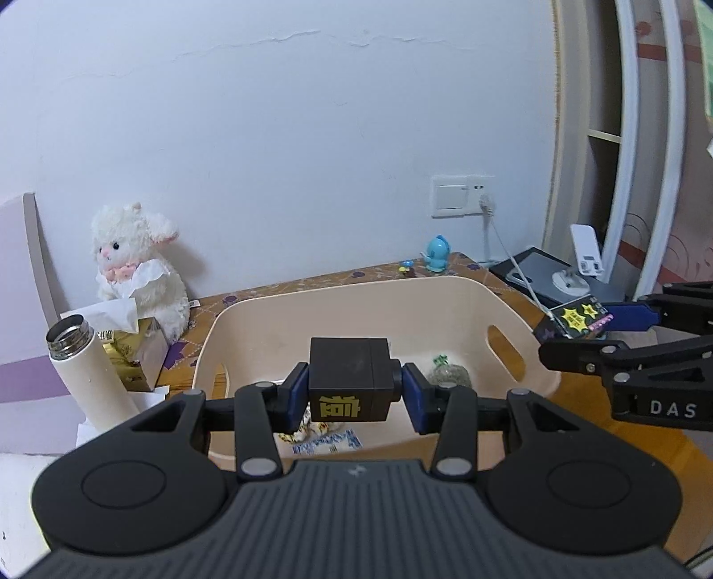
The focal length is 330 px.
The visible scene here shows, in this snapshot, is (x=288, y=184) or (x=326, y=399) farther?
(x=288, y=184)

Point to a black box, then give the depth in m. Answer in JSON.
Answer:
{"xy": [350, 379], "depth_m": 0.143}

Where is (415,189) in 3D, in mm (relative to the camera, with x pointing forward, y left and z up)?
(652, -106, 212)

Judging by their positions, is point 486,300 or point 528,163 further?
point 528,163

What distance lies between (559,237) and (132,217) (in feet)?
3.379

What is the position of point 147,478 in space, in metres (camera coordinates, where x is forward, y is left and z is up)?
(0.049, 0.043, -0.036)

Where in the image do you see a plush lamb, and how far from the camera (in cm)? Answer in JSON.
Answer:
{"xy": [133, 271], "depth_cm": 41.5}

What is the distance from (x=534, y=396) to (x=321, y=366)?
9.2 centimetres

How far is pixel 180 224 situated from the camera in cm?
51.4

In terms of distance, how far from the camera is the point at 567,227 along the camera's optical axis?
85.8 centimetres

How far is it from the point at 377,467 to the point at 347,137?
58.6 cm

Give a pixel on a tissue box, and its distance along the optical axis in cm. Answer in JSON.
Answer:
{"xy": [129, 351], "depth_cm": 35.7}

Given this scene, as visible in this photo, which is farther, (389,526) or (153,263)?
(153,263)

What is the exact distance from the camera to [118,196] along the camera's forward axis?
1.456ft

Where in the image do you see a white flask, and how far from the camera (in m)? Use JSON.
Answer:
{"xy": [86, 374], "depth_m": 0.246}

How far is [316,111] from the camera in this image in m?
0.511

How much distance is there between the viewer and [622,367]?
113 mm

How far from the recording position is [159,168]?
45.5 centimetres

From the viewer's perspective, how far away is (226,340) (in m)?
0.332

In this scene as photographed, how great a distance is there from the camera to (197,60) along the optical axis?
15.50 inches

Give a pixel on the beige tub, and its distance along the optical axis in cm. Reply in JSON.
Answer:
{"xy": [231, 320], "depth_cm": 33.8}

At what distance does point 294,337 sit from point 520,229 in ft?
2.275
